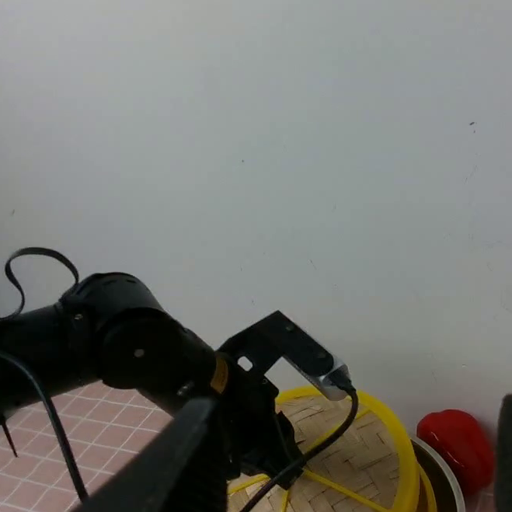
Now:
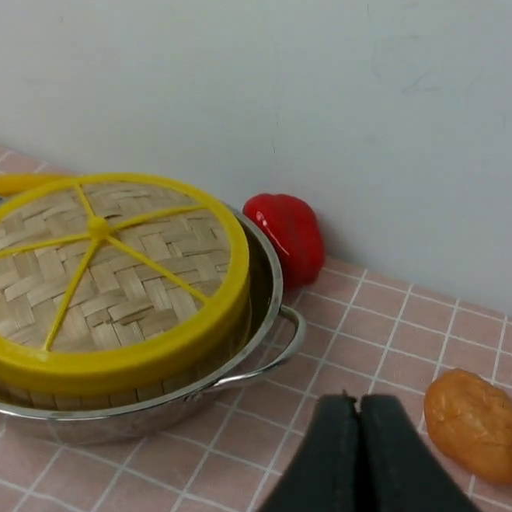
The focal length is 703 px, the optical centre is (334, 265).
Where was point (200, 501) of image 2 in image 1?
out of view
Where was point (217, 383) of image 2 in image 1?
out of view
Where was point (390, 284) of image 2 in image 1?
out of view
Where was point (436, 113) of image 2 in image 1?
out of view
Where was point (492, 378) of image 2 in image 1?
out of view
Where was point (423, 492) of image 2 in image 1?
on the gripper
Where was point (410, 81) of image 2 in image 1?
out of view
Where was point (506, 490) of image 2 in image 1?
out of view
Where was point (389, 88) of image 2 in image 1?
out of view
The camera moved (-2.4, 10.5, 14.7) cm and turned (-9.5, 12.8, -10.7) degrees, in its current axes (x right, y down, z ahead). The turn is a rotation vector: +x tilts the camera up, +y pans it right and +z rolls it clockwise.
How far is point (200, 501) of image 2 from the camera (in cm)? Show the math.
Match in image 1: out of view, so can't triangulate
Estimated depth: about 49.9 cm
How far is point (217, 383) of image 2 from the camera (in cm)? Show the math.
Match in image 1: out of view, so can't triangulate
Estimated depth: about 49.6 cm
